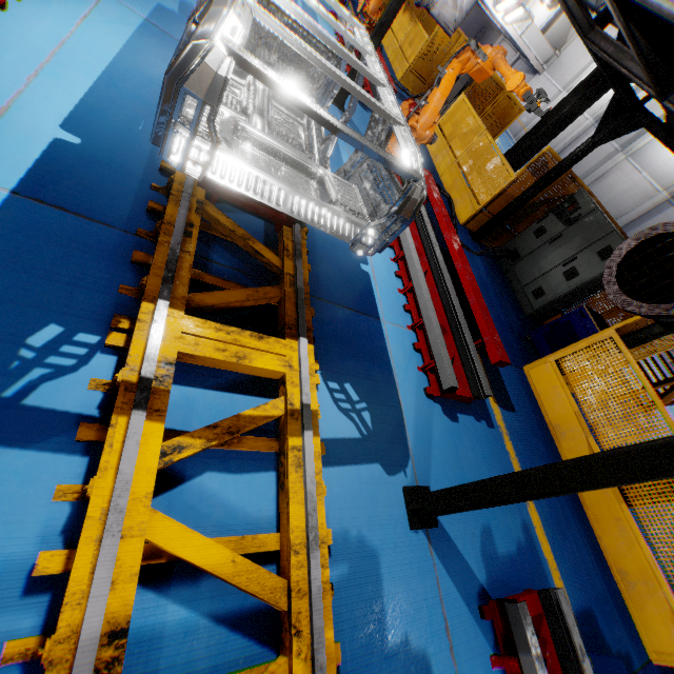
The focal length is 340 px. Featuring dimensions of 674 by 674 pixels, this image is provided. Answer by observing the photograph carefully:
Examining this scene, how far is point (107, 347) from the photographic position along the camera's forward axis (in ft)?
7.68

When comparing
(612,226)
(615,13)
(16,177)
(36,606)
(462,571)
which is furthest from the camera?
(612,226)

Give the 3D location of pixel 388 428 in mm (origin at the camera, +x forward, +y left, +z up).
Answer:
(3527, -535, -953)

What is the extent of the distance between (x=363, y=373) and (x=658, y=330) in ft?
15.8

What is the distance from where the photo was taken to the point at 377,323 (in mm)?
4324

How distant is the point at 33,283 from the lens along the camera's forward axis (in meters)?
2.28

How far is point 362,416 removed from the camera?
340 centimetres

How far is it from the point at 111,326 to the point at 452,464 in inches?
141

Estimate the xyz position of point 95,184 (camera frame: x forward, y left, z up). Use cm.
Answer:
(294, 211, 133)

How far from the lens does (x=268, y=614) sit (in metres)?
2.13

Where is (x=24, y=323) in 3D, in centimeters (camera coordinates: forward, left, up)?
(214, 199, 8)

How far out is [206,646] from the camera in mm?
1893

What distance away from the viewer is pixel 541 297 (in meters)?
7.60

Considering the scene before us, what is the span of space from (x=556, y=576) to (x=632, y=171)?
25.4 m

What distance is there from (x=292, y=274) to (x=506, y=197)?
679 cm

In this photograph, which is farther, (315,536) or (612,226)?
(612,226)

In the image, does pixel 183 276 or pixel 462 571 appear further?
pixel 462 571

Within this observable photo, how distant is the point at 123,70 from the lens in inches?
154

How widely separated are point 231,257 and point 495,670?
14.5ft

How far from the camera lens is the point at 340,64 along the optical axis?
4512mm

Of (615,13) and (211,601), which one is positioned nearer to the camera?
(211,601)

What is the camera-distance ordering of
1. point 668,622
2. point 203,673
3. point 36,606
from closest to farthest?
point 36,606 → point 203,673 → point 668,622

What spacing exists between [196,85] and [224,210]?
204 centimetres
